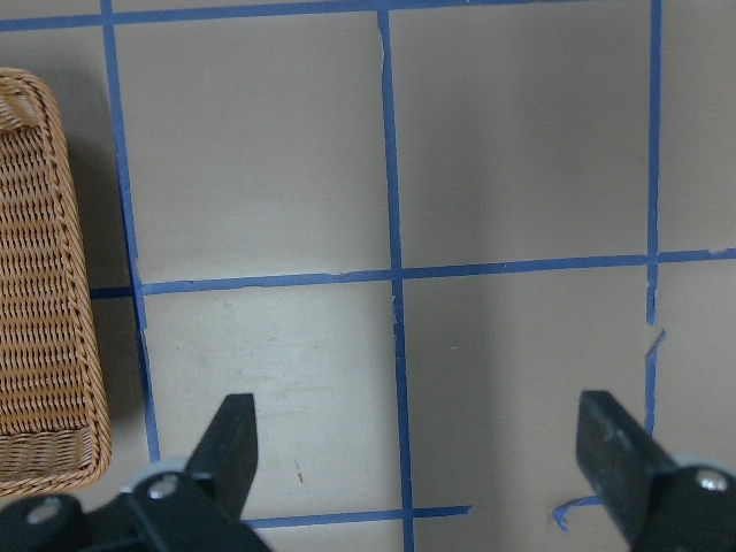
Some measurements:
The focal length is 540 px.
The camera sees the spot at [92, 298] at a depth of 49.2cm.
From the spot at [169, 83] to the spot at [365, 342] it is 28.9cm.
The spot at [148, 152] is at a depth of 47.7cm.
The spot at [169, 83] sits 47.1cm from the camera.
